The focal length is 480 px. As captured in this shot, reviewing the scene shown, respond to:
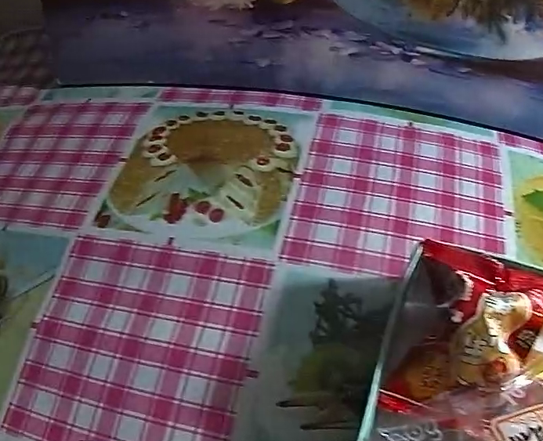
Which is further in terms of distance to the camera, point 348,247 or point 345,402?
point 348,247

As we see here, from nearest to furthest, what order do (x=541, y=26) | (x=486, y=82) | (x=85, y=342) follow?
1. (x=85, y=342)
2. (x=541, y=26)
3. (x=486, y=82)

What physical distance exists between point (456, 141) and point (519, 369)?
0.175m

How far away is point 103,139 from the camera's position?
1.080ft

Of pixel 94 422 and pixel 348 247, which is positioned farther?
pixel 348 247

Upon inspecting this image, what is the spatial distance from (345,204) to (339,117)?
0.078 m

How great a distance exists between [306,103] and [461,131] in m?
0.108

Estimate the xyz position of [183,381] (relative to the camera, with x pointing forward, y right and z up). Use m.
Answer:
(0.216, -0.042, -0.075)

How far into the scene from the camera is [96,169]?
311 mm

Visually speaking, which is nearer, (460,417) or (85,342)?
(460,417)

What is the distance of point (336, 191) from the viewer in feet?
0.918

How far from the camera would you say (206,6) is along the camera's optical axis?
12.36 inches

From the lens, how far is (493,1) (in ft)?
0.846

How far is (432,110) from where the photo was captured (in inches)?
12.41

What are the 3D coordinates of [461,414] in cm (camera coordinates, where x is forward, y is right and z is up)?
(16.2, 7.3, -7.2)

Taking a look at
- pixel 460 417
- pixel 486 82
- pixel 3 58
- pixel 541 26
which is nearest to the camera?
pixel 460 417

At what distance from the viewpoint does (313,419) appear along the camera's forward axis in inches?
7.87

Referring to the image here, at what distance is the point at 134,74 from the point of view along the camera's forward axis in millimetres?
361

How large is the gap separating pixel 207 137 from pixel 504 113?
0.202 metres

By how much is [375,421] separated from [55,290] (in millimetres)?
188

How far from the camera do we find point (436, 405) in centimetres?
17.2

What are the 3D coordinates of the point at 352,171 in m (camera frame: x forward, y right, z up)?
(0.289, 0.049, 0.030)

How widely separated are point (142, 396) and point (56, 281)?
93 millimetres
